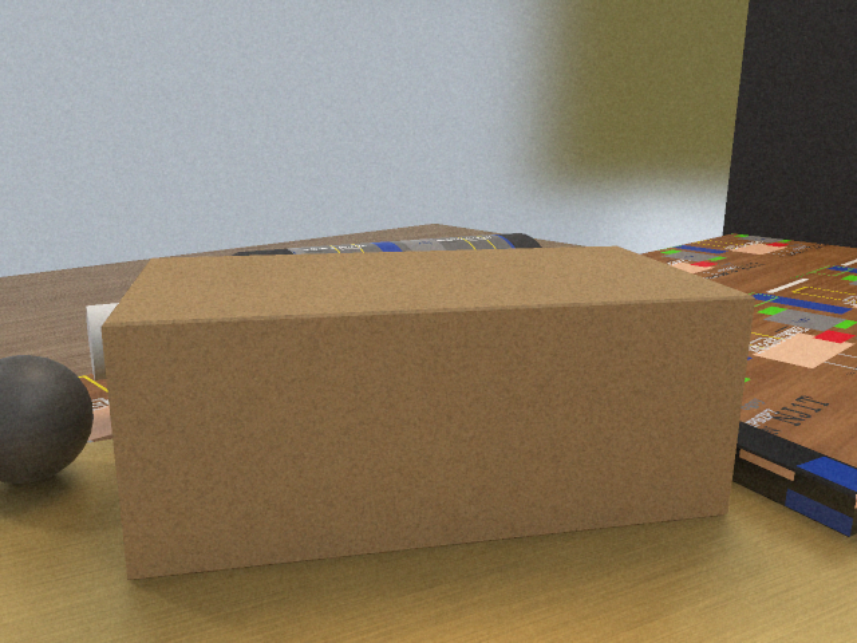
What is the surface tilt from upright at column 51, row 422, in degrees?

12

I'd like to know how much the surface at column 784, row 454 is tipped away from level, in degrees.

0

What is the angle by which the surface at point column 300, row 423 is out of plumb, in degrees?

0

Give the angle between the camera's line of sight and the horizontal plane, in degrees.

15

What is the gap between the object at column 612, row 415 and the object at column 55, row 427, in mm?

21

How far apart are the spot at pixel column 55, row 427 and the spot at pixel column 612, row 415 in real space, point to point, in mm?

175

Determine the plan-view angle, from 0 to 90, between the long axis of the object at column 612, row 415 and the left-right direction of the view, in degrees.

12

